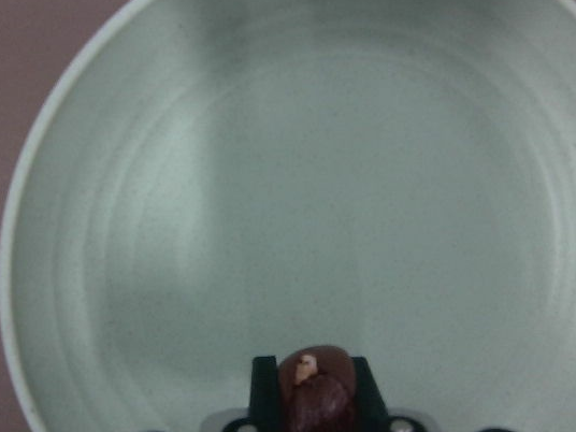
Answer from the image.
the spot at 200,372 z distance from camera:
6.3 inches
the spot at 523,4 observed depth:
5.7 inches
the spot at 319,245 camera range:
6.4 inches
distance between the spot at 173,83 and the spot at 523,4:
4.1 inches
